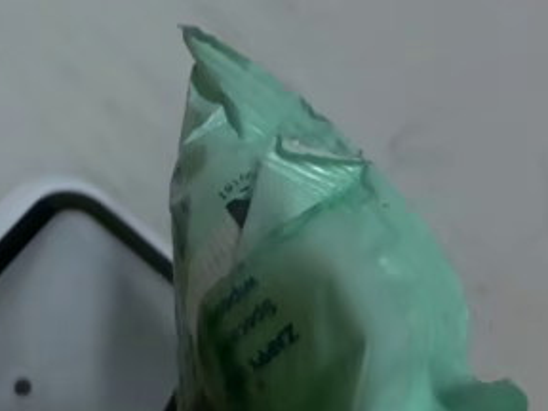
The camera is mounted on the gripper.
Q: What is the depth value of the spot at pixel (x=145, y=269) in mm? Number only.
A: 201
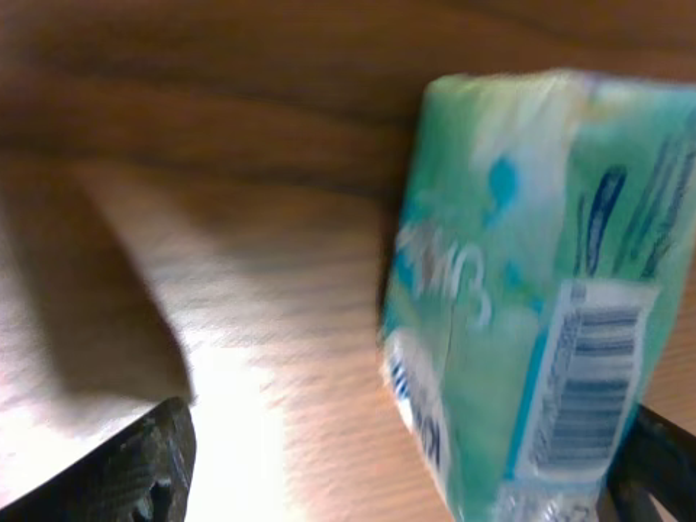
Q: What is the depth value of the spot at pixel (x=505, y=270) in mm? Number only.
A: 67
